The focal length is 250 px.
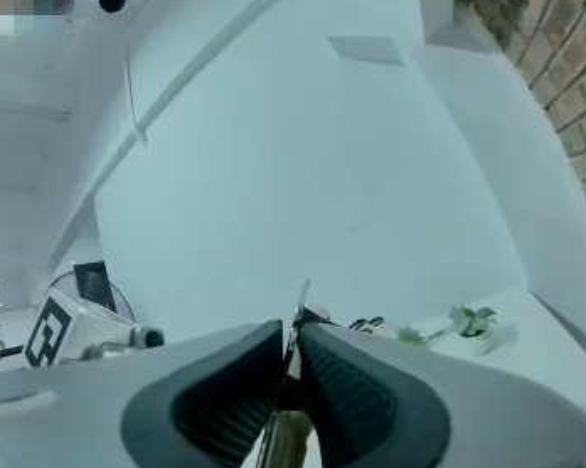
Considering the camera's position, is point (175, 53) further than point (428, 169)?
Yes

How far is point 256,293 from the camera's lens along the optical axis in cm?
105.8

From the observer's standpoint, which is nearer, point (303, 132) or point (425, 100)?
point (425, 100)

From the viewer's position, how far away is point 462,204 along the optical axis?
0.633 meters

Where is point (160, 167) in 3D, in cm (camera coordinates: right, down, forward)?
(-76.3, -36.9, 133.2)

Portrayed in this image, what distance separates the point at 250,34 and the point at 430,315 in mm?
1317

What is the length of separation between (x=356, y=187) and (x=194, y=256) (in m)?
0.868

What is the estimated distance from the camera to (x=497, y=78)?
1.415 ft

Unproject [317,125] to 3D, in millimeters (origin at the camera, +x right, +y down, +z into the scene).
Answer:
(86, -379, 836)

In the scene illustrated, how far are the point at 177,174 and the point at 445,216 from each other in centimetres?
123.0

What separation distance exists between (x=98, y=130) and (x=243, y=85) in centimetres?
161.7

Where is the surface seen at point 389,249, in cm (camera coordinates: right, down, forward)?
(29.7, 5.3, 76.1)

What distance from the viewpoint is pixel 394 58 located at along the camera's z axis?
640 millimetres

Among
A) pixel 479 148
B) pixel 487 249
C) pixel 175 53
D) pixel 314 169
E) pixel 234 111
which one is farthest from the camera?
pixel 175 53

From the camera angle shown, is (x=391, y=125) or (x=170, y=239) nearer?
(x=391, y=125)

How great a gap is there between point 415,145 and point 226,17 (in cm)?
104.1

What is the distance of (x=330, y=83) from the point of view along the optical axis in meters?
0.789

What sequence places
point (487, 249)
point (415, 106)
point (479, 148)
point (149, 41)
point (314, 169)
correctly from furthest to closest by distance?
point (149, 41)
point (314, 169)
point (415, 106)
point (487, 249)
point (479, 148)

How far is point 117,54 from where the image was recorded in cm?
150.7

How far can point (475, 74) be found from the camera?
0.458m

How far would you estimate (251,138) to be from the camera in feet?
3.236

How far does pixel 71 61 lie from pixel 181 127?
1.666m

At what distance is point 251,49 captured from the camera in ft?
3.086
